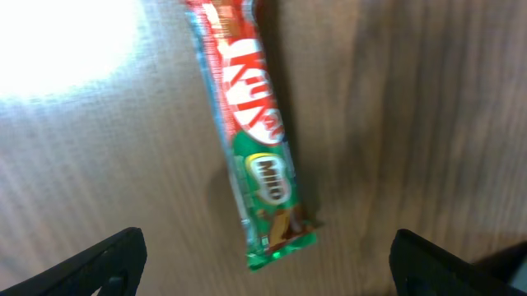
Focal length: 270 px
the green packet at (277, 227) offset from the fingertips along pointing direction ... 2.4 centimetres
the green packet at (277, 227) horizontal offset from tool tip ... Right by 0.6 centimetres
